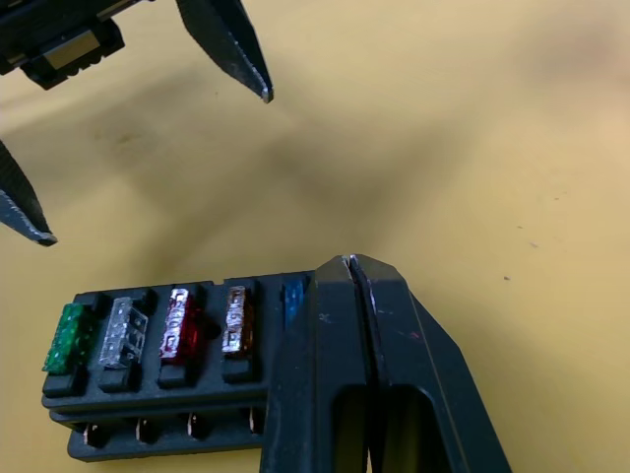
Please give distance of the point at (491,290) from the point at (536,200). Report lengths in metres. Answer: 0.05 metres
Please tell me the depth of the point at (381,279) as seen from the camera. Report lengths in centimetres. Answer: 8 centimetres
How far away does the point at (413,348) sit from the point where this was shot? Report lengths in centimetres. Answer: 6 centimetres
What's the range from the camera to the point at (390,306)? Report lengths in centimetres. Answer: 7 centimetres
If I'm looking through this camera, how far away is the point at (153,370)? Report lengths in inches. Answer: 4 inches
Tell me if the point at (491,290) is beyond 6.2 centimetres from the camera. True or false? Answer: True
